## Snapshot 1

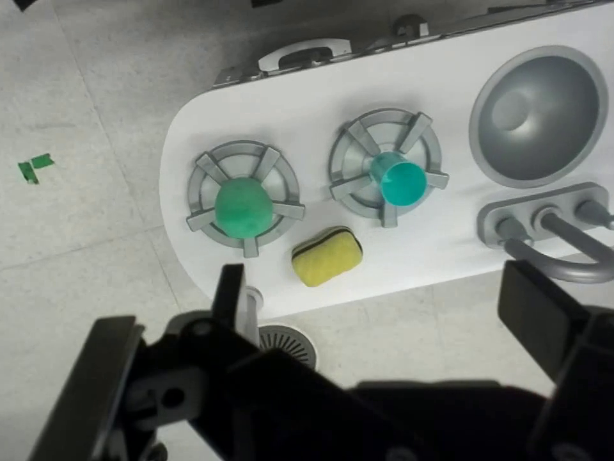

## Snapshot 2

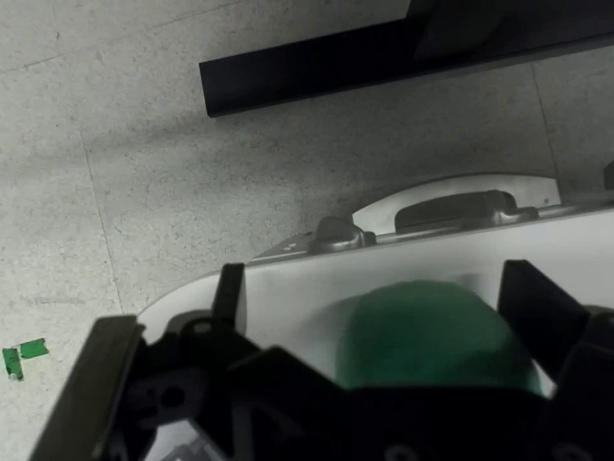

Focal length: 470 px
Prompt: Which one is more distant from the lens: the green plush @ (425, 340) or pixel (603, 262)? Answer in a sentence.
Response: Of the two, the green plush @ (425, 340) and pixel (603, 262), the farther is pixel (603, 262).

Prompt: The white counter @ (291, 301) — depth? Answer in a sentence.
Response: The white counter @ (291, 301) sits 0.192 m from the camera.

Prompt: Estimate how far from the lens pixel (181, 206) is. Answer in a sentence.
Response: In camera coordinates, pixel (181, 206) has a depth of 0.653 m.

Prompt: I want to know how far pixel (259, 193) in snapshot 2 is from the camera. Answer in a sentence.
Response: The estimated depth of pixel (259, 193) in snapshot 2 from the camera is 0.644 m.

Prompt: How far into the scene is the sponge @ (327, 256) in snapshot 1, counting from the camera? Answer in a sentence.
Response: The z-distance from the camera to the sponge @ (327, 256) in snapshot 1 is 0.562 m.

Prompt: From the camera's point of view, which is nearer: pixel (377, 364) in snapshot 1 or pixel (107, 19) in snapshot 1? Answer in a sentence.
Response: Between pixel (377, 364) in snapshot 1 and pixel (107, 19) in snapshot 1, the one closer to the camera is pixel (107, 19) in snapshot 1.

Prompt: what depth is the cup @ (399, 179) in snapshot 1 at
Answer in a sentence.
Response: The estimated depth of the cup @ (399, 179) in snapshot 1 from the camera is 0.477 m.

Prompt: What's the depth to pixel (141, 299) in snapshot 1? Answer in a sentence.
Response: Pixel (141, 299) in snapshot 1 sits 1.096 m from the camera.

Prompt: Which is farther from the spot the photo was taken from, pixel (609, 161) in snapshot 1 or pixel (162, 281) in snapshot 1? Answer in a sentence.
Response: Given pixel (609, 161) in snapshot 1 and pixel (162, 281) in snapshot 1, the farther one from the lens is pixel (162, 281) in snapshot 1.

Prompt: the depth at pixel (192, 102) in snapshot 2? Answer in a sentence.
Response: Pixel (192, 102) in snapshot 2 has a depth from the camera of 0.647 m.

